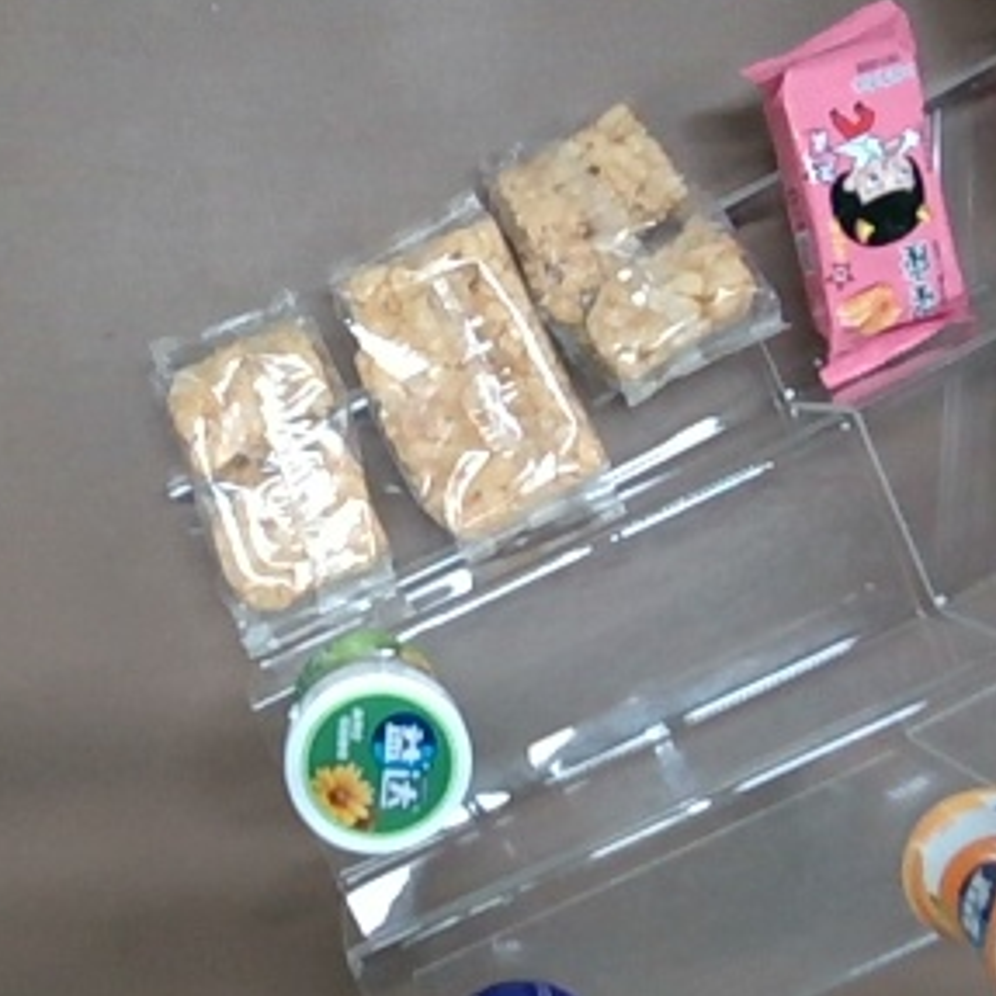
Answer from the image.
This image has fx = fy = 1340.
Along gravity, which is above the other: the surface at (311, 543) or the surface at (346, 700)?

surface at (346, 700)

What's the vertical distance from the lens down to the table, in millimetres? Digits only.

553

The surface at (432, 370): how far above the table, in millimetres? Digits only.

44

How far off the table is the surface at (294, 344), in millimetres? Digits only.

46

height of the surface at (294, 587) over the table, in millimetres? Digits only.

56

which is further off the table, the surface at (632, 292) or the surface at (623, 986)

surface at (632, 292)

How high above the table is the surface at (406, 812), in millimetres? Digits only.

173

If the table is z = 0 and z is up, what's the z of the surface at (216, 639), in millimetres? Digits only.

0

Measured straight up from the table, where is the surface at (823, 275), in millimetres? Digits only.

66

